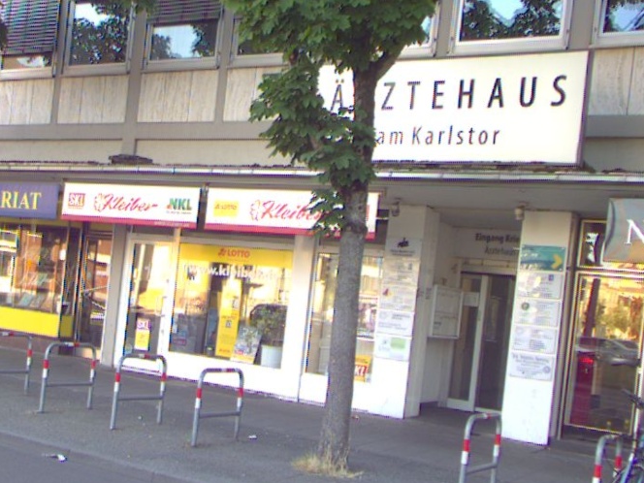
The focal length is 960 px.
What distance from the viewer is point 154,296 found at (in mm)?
16880

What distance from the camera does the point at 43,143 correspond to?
17.3 meters

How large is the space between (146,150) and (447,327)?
18.8ft

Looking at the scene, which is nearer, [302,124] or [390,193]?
[302,124]

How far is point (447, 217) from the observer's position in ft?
48.4

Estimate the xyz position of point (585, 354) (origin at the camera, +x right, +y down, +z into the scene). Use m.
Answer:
(3.58, 1.53, 14.01)

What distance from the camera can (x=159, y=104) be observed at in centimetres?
1617

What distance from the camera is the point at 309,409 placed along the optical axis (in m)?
13.7

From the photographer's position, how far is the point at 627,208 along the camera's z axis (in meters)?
11.2

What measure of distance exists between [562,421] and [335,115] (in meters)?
5.69

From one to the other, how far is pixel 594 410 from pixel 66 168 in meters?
8.53

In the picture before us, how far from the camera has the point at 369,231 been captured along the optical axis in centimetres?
961

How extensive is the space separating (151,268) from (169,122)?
2.54 meters

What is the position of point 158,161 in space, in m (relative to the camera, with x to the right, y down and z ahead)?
(-2.77, -1.31, 16.09)

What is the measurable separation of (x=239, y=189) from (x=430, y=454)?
4451mm

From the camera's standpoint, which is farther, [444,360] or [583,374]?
[444,360]

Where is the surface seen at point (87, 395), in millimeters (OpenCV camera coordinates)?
(-3131, 1978, 12467)

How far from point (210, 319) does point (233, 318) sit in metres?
2.06

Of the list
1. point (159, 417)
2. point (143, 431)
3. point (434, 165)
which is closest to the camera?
point (143, 431)

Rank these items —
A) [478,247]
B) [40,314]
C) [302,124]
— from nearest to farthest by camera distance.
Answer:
1. [302,124]
2. [478,247]
3. [40,314]

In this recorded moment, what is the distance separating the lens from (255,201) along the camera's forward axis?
1329cm

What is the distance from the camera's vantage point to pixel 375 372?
13936 millimetres

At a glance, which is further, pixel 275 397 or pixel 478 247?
pixel 478 247
